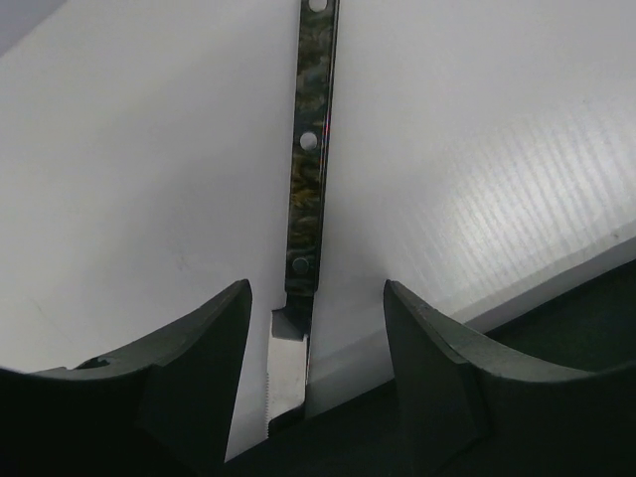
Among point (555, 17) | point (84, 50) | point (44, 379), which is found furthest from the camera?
point (84, 50)

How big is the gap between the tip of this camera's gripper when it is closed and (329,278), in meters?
0.007

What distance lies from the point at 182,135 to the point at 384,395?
12.7cm

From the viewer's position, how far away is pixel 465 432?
0.219ft

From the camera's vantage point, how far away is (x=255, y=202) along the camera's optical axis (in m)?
0.151

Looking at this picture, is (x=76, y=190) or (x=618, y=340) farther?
(x=76, y=190)

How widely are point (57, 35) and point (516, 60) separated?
0.564 ft

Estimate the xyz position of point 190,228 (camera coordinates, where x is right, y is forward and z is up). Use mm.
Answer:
(-53, 157, 7)

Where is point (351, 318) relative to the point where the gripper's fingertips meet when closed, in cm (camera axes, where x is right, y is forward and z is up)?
(1.3, 0.3, -1.2)

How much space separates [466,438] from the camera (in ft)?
0.219

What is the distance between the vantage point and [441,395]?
81mm

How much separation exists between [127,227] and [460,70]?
0.141 metres

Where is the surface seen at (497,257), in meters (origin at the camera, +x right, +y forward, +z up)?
(0.063, 0.139, -0.005)

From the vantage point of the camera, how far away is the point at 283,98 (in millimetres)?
143

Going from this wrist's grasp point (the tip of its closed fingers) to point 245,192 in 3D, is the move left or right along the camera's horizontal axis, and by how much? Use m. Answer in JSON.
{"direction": "left", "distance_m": 0.027}

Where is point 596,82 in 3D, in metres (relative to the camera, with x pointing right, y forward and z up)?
(0.089, 0.124, 0.052)

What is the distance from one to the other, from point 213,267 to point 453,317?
96 millimetres

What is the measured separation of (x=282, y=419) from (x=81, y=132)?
143 mm

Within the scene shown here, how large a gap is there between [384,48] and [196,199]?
89 mm

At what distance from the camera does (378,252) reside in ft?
0.481

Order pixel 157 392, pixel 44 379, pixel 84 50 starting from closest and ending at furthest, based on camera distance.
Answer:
pixel 44 379
pixel 157 392
pixel 84 50

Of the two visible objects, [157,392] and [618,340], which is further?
[618,340]

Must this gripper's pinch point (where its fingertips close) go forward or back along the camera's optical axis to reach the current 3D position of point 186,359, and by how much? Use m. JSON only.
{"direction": "back", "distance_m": 0.068}

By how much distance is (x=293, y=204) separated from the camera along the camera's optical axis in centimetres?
14.5

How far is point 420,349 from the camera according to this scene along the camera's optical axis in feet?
0.318

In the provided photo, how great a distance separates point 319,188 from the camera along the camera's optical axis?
0.142m

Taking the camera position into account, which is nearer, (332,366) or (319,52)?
(319,52)
